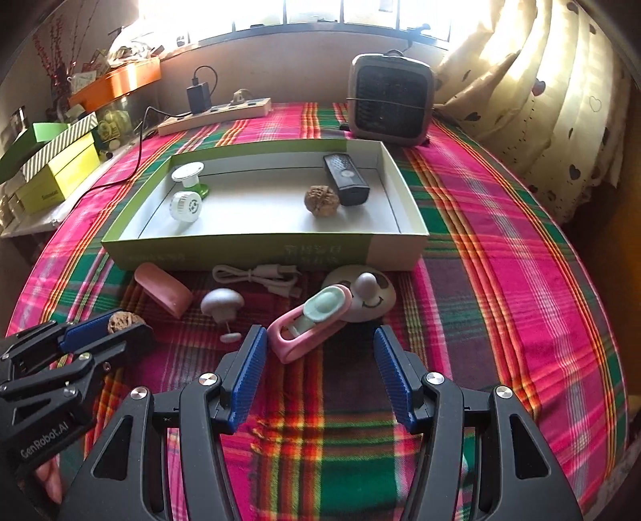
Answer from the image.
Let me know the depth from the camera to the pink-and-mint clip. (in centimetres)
11.9
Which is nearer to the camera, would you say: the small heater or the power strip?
small heater
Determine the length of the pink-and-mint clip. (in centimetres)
4.6
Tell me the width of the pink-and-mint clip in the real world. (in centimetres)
2.1
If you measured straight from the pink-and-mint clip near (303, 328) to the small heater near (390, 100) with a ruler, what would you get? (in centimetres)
30.3
